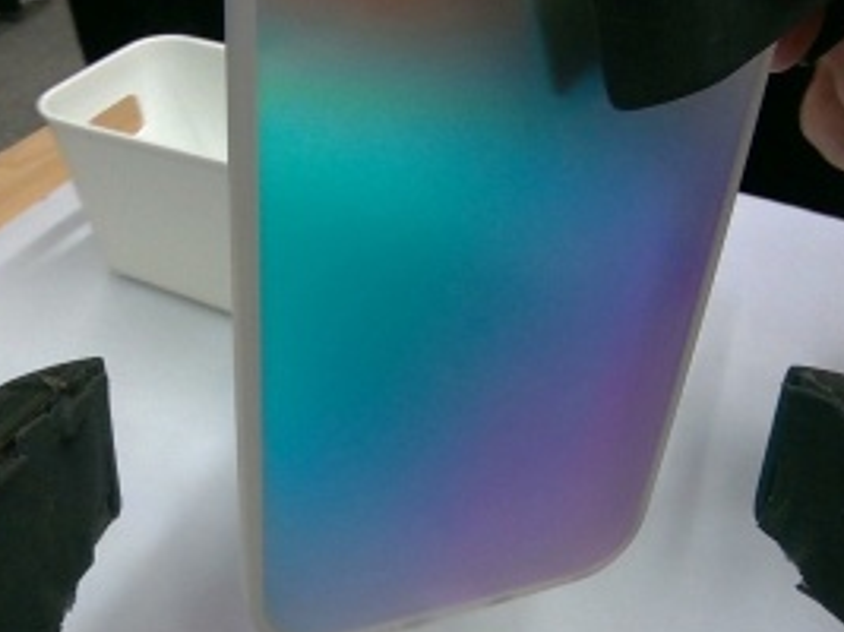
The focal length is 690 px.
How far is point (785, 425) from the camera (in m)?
0.083
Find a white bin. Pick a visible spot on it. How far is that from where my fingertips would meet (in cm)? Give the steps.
Where the fingertips would meet: pixel (431, 413), depth ≈ 11.4 cm
White bin: pixel (146, 165), depth ≈ 29.1 cm
Forward = object depth − fingertip depth = 29.1 − 11.4 = 17.7 cm
Right of the fingertips ≈ -10.6 cm
Down from the fingertips ≈ -9.3 cm
Straight-line distance = √(forward² + right² + down²) = √(17.7² + (-10.6)² + (-9.3)²) = 22.6 cm
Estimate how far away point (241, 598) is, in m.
0.249
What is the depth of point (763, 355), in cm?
34.0
